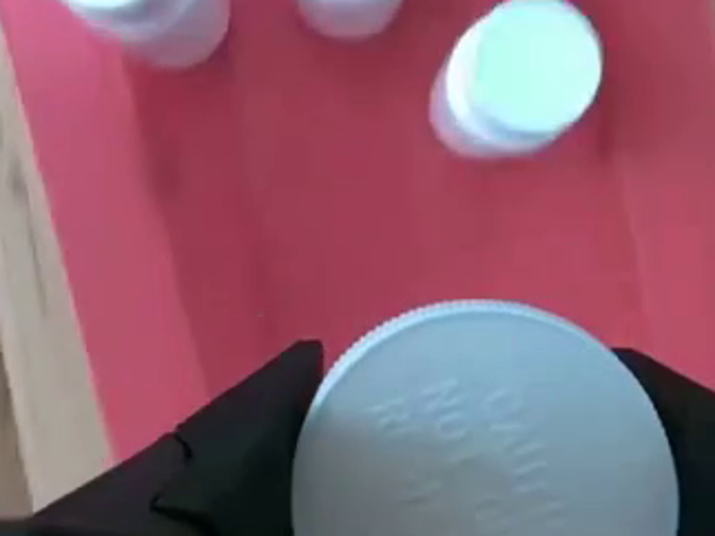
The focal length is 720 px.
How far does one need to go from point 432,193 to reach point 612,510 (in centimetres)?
18.9

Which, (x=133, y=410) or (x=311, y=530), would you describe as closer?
(x=311, y=530)

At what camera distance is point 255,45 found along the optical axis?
0.25 metres

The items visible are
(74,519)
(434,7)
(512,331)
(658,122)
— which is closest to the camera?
(74,519)

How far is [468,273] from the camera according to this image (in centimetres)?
26.0

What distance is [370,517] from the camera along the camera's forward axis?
8.0 cm

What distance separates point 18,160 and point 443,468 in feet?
0.75

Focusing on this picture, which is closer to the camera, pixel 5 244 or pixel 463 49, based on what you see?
pixel 463 49

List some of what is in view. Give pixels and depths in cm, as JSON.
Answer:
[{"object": "basket", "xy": [627, 255], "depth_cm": 25.9}, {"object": "orange pill bottle", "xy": [488, 506], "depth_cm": 7.8}]

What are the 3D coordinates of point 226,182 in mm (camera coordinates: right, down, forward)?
(-46, -30, 258)

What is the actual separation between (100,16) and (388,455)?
0.16m

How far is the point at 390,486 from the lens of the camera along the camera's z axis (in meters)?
0.08

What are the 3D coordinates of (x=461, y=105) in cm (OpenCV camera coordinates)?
(2.9, -4.6, 20.0)

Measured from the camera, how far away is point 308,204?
0.847ft

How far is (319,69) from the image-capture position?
254 millimetres

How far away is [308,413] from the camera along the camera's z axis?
0.09 meters

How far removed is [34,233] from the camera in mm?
260

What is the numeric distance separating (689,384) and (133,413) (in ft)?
0.55
